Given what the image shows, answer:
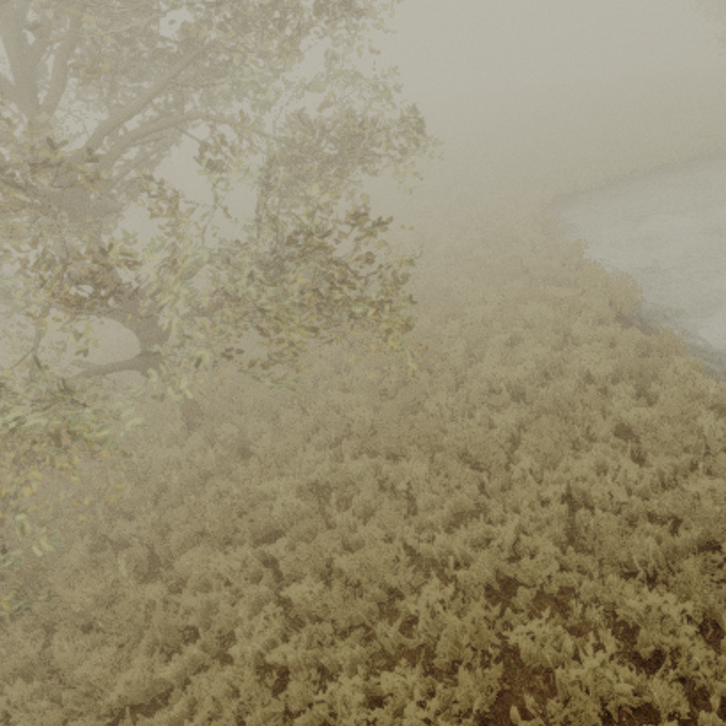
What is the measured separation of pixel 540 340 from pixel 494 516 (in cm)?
485

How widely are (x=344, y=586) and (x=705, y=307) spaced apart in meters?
9.52

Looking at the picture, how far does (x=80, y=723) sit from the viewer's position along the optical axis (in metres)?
7.09

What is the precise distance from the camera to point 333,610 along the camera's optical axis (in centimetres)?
696

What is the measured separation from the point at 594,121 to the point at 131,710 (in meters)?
31.1

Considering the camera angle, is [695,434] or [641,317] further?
[641,317]

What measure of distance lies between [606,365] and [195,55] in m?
8.56

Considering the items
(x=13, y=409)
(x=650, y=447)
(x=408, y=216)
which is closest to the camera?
(x=13, y=409)

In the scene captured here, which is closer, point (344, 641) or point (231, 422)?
point (344, 641)

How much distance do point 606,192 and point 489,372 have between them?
498 inches

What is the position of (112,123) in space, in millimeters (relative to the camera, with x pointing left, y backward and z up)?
(3952, -9532, 3862)

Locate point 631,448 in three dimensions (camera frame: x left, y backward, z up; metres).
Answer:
(-4.18, -8.41, -1.33)

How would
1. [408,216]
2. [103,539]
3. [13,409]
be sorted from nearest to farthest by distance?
[13,409] < [103,539] < [408,216]

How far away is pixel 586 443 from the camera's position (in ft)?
28.0

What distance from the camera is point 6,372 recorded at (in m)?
6.45

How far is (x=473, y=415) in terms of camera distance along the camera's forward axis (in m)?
9.78

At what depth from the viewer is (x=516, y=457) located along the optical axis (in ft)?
29.5

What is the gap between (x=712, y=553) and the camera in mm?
6537

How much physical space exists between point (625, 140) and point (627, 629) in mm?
22246

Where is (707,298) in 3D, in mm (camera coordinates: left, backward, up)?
(-7688, -11814, 1449)

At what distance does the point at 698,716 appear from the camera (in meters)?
5.20

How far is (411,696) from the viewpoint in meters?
6.16

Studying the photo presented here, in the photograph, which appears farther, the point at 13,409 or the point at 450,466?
the point at 450,466
